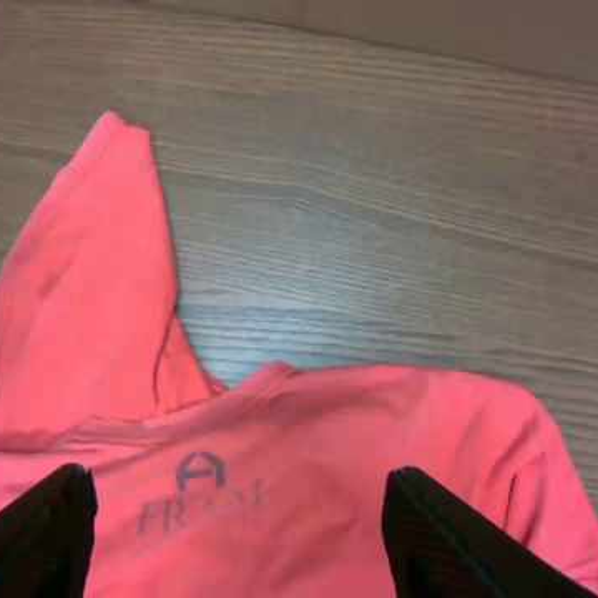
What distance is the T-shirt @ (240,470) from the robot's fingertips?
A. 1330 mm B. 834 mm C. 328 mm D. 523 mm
C.
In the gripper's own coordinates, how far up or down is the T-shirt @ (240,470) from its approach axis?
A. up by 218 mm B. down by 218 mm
B.
